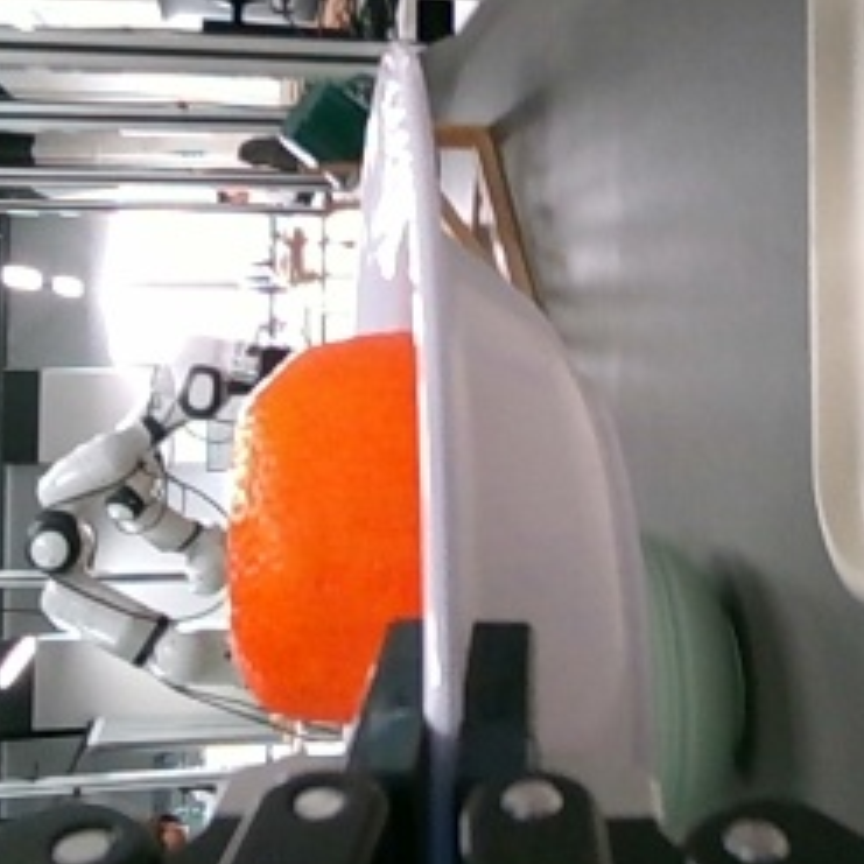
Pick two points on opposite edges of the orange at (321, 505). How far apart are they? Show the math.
Actual size ~ 6.1 cm
Edges: (318, 346), (327, 727)
Size in the image = sqrt((327 - 318)**2 + (727 - 346)**2) = 381 px
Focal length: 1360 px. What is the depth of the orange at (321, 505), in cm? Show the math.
Distance = focal length * actual size / size in the image = 1360 * 6.1 / 381 = 21.8 cm
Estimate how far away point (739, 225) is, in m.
0.545
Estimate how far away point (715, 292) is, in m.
0.574
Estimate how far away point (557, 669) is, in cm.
15.8
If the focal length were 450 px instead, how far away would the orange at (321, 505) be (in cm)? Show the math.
Distance = focal length * actual size / size in the image = 450 * 6.1 / 381 = 7.2 cm
